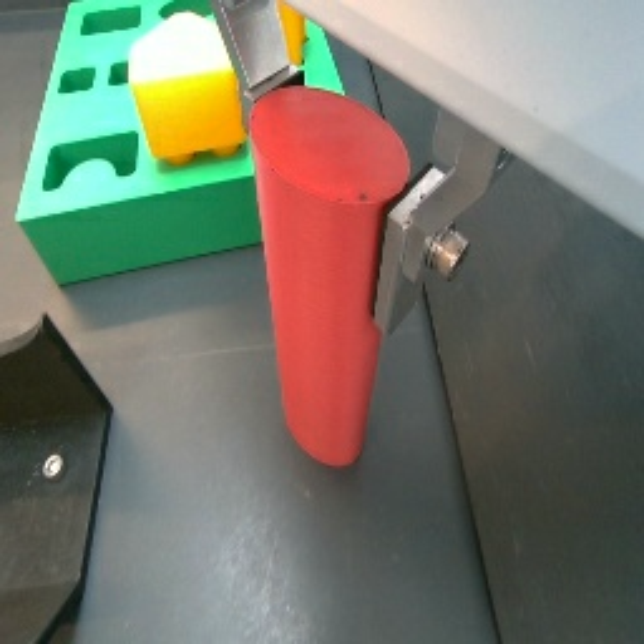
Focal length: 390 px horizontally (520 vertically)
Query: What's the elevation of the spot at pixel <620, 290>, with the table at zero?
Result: Measured up from the table, the spot at pixel <620, 290> is at 3.1 in.
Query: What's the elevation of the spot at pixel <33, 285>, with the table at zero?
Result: The spot at pixel <33, 285> is 0.0 in above the table.
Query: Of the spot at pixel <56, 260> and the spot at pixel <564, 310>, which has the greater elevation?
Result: The one that's higher is the spot at pixel <564, 310>.
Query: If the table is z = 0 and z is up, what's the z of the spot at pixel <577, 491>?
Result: The spot at pixel <577, 491> is 1.8 in above the table.
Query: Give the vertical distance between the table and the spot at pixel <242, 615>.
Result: Relative to the table, the height of the spot at pixel <242, 615> is 0.0 in.
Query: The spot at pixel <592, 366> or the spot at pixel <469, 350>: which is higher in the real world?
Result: The one that's higher is the spot at pixel <592, 366>.
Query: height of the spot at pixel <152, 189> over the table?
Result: The spot at pixel <152, 189> is 2.0 in above the table.
